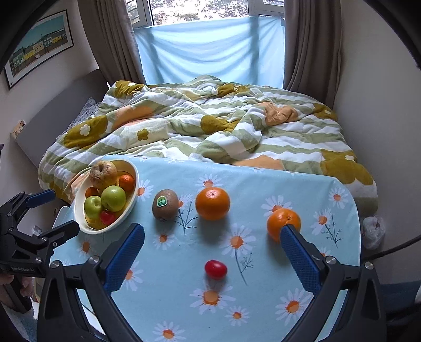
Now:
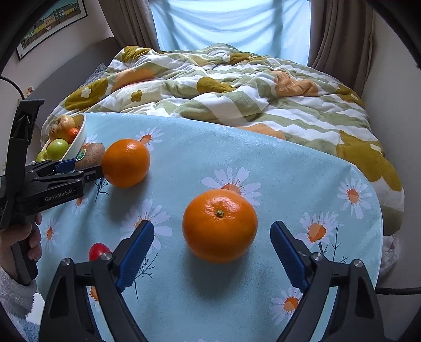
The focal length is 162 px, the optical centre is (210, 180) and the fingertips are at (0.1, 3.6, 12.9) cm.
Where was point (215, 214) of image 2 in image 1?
[287, 219]
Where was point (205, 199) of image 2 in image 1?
[277, 214]
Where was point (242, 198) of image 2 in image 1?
[292, 210]
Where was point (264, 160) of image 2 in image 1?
[289, 187]
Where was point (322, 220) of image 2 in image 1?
[323, 213]
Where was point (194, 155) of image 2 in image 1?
[250, 191]
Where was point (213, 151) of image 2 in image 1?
[260, 187]
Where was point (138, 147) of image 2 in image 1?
[224, 193]
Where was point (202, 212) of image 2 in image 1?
[281, 220]
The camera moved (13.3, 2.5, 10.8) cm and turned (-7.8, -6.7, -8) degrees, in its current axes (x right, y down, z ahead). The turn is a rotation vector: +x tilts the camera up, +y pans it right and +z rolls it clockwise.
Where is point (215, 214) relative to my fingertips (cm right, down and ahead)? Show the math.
Match in image 1: (287, 219)
Lens distortion: too large to triangulate
Estimated depth ≈ 10.7 cm
Right of the camera = (x - centre x) * depth / focal length = (215 - 210) * 10.7 / 162 = 0.3 cm
Down from the camera = (y - centre y) * depth / focal length = (214 - 180) * 10.7 / 162 = 2.2 cm
Offset = (right, down, depth) - fingertips = (0.3, 2.2, 10.7) - (0.1, 3.6, 12.9) = (0.2, -1.4, -2.2) cm
Between the fingers? no
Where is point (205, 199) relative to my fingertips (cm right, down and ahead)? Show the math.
Match in image 1: (277, 214)
Lens distortion: too large to triangulate
Estimated depth ≈ 11.7 cm
Right of the camera = (x - centre x) * depth / focal length = (205 - 210) * 11.7 / 162 = -0.4 cm
Down from the camera = (y - centre y) * depth / focal length = (199 - 180) * 11.7 / 162 = 1.4 cm
Offset = (right, down, depth) - fingertips = (-0.4, 1.4, 11.7) - (0.1, 3.6, 12.9) = (-0.5, -2.2, -1.2) cm
Between the fingers? no
